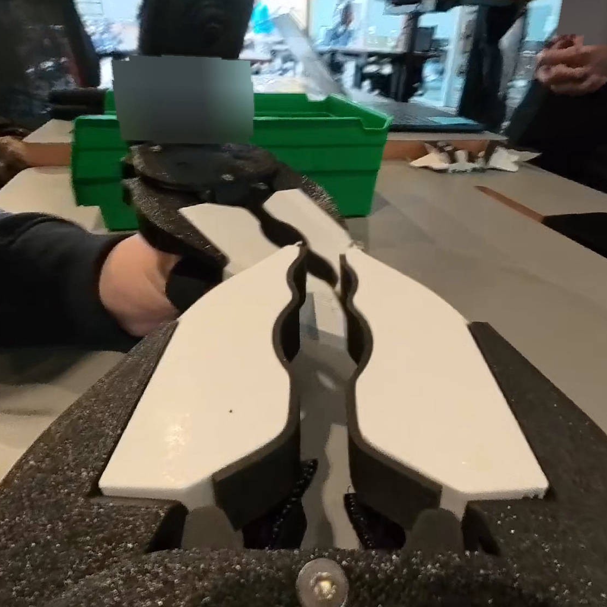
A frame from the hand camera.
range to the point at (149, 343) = 9 cm
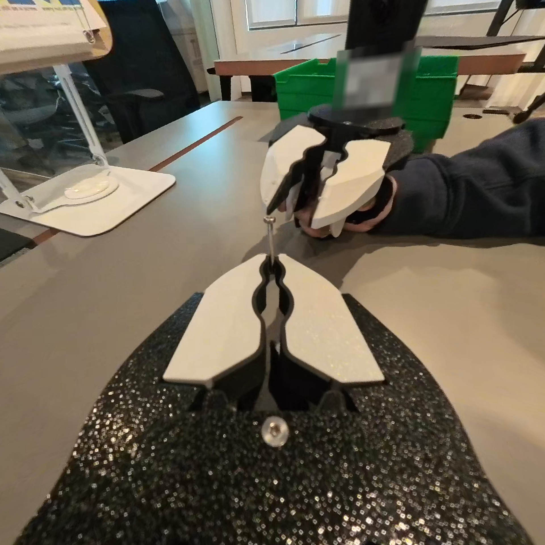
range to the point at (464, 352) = 16 cm
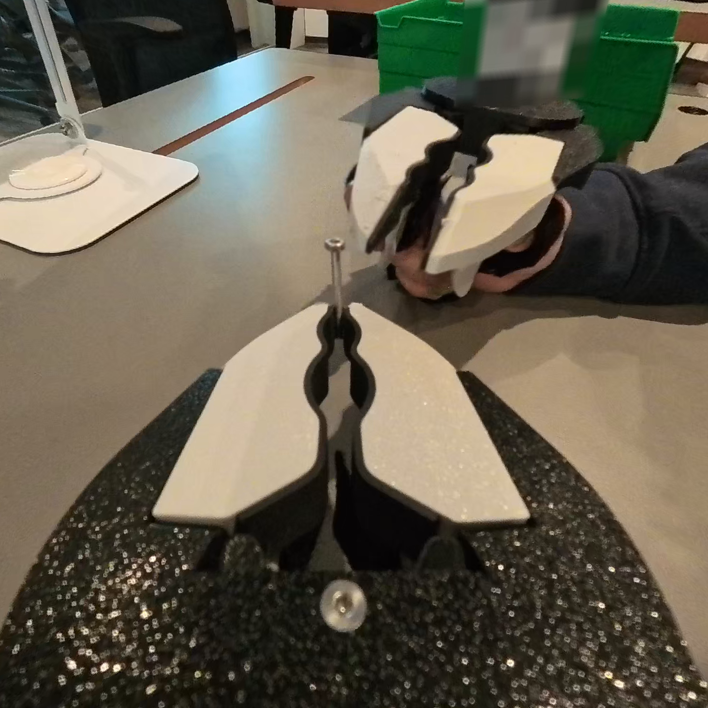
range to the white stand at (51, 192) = 31 cm
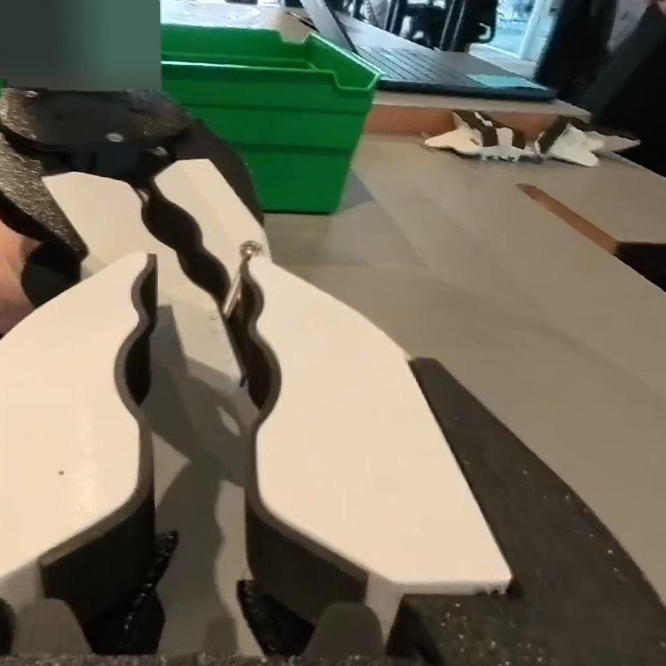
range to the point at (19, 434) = 7 cm
